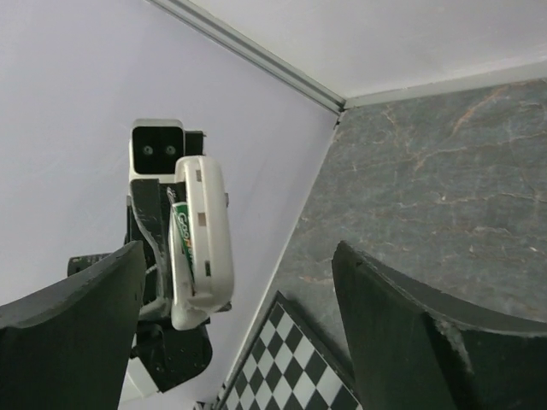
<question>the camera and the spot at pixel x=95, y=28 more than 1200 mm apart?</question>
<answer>no</answer>
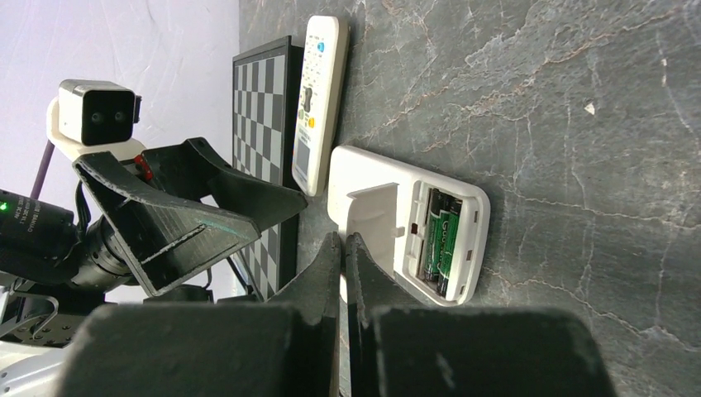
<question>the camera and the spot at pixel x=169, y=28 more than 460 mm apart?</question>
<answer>yes</answer>
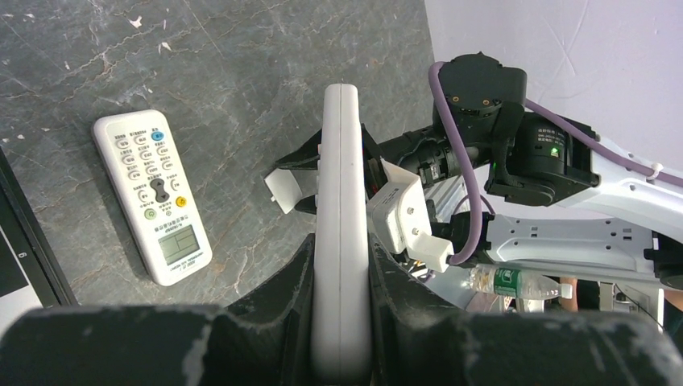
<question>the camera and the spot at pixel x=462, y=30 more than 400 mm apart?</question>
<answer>yes</answer>
